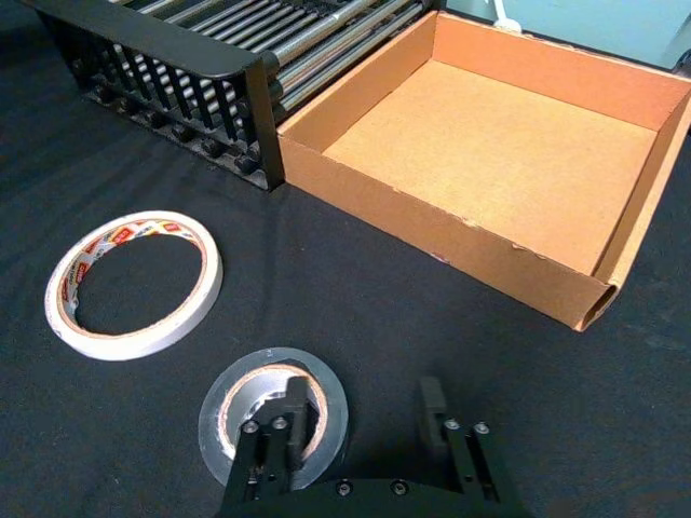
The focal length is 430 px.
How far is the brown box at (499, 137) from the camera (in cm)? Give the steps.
Physical span ≈ 20.2 cm
Edge pixels: (359, 65), (651, 215)
Apparent span = √((651 − 359)² + (215 − 65)²) = 328 px
Depth = focal length × physical span ÷ apparent span = 430 × 20.2 ÷ 328 = 26.5 cm
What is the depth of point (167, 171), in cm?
29.8
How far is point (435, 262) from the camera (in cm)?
24.0
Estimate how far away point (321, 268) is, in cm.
24.1
